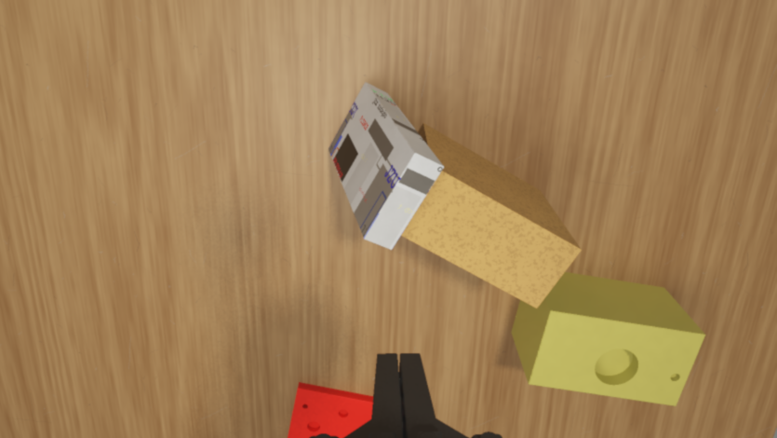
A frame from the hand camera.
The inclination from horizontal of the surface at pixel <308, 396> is 1 deg.
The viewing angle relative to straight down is 21 deg.
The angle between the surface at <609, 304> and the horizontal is 90 deg.
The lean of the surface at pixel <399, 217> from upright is 73 deg.
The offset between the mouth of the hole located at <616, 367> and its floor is 0.01 metres.
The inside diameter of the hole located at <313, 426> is 0.01 metres.
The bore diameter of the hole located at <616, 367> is 0.03 metres.
